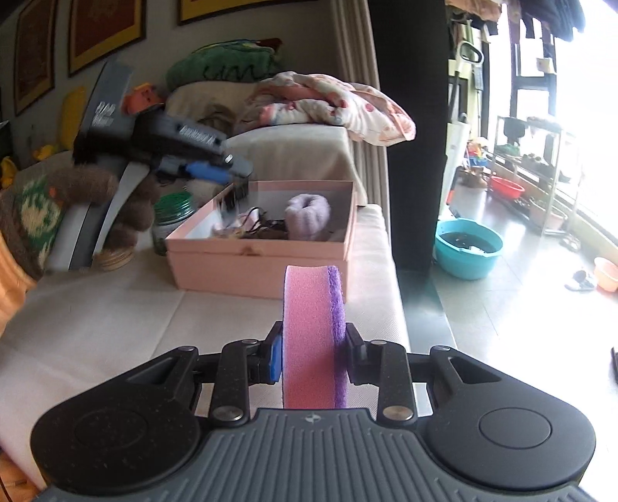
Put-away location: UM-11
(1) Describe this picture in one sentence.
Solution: A black gripper is at work in a home, with a cloth-covered surface ahead of it and a bright tiled area with basins and a rack to the right.
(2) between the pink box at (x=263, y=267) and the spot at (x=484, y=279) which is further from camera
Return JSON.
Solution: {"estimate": "spot at (x=484, y=279)"}
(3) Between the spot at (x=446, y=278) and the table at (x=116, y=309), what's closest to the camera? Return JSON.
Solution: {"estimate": "table at (x=116, y=309)"}
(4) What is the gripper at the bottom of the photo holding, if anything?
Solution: It is holding a pink and purple block that looks like a sponge.
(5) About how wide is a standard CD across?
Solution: About 12 centimetres
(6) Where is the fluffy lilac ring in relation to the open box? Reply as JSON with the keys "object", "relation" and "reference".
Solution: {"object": "fluffy lilac ring", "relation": "in", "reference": "open box"}
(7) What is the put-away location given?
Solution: The put-away location is UM-11.
